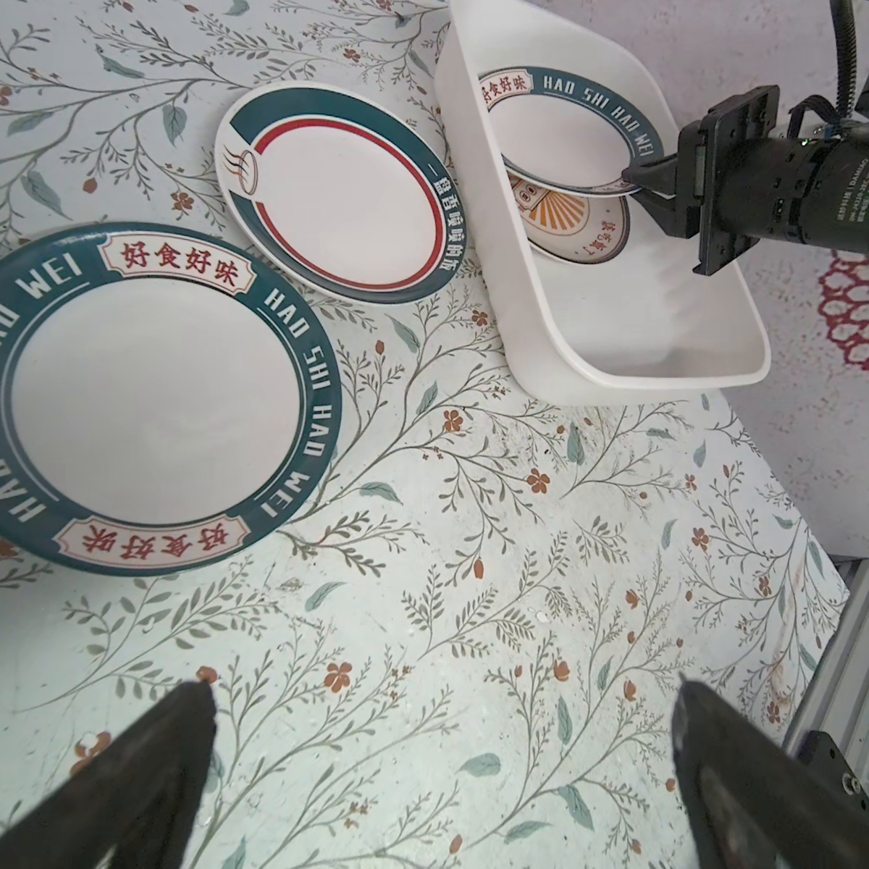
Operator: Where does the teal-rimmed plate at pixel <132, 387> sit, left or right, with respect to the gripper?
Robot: It's left for the teal-rimmed plate at pixel <132, 387>.
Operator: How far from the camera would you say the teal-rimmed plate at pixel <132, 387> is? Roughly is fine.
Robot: 10in.
